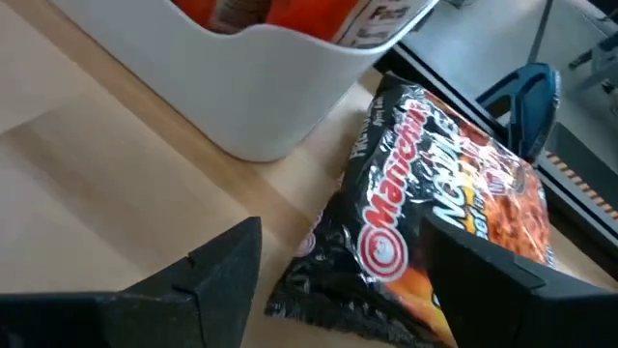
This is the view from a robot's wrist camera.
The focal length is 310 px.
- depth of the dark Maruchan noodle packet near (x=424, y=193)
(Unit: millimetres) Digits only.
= 142
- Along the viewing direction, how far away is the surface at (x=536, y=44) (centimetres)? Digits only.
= 263.0
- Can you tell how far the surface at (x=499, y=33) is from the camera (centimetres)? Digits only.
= 235.3
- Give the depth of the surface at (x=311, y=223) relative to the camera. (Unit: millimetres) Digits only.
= 150
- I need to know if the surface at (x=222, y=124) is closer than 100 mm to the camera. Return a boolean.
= false
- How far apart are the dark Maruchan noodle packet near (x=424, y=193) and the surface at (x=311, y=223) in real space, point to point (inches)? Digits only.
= 2.1
